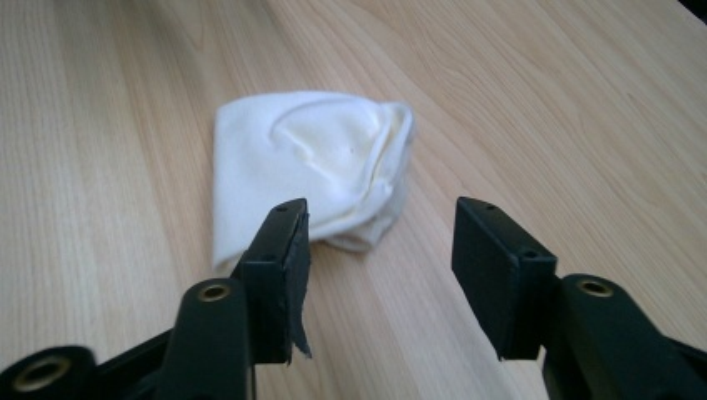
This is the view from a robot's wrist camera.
farther one between the point at 155,354 and the point at 402,307: the point at 402,307
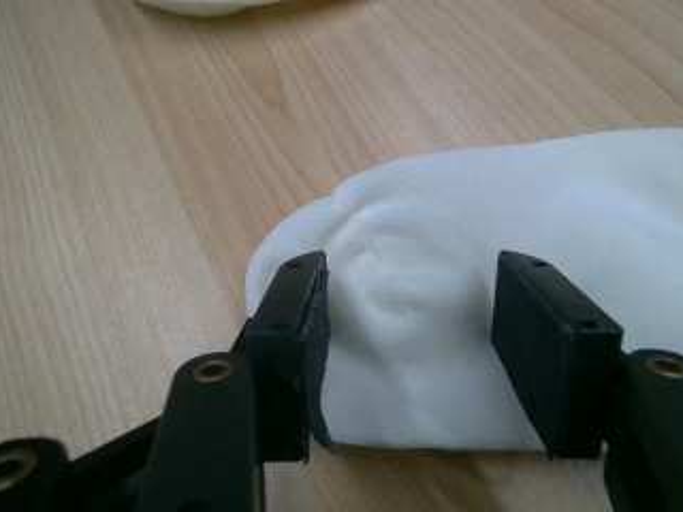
farther one between the point at 538,321 and the point at 398,60: the point at 398,60
